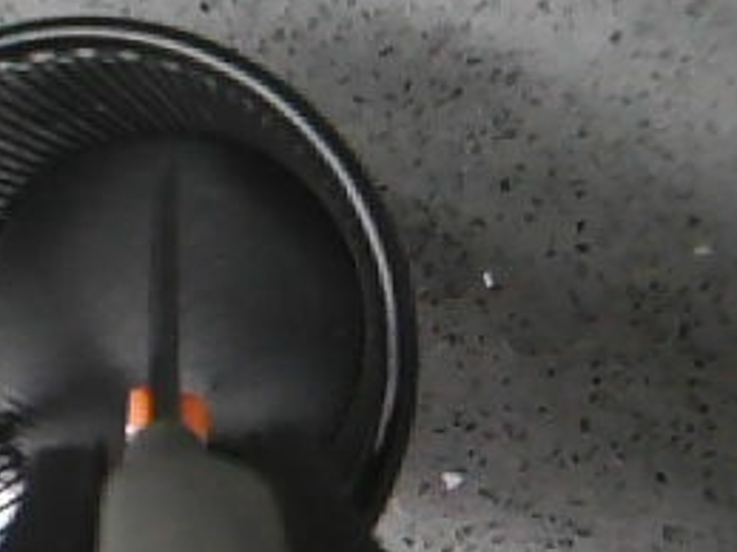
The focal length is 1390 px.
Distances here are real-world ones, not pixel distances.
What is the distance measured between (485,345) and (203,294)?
58 millimetres

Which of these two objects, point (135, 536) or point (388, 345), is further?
point (388, 345)

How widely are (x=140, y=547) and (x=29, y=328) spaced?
0.183m

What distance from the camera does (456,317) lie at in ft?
0.913

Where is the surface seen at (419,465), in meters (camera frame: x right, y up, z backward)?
(0.009, -0.036, -0.277)

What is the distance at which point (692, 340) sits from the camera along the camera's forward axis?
279mm

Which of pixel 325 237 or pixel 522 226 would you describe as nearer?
pixel 325 237

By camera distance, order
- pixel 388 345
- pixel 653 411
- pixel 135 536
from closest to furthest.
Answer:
pixel 135 536 < pixel 388 345 < pixel 653 411

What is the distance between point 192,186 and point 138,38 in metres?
0.080

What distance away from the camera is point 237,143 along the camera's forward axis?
0.847 feet

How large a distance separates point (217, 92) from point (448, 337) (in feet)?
0.292

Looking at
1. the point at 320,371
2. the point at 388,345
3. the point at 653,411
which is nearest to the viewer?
the point at 388,345

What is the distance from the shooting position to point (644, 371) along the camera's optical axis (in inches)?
10.96

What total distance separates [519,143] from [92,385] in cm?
9.6

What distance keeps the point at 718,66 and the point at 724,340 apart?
5.3 centimetres

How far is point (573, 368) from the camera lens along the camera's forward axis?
0.913 ft

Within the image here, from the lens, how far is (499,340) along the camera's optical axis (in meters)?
0.278

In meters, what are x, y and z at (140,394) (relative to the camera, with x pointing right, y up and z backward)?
(-0.038, -0.020, -0.234)

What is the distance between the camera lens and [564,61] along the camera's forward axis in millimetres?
280

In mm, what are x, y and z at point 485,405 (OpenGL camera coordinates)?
(22, -25, -278)

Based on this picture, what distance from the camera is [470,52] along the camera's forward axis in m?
0.280

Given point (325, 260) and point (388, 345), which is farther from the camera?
point (325, 260)

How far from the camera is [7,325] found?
258mm
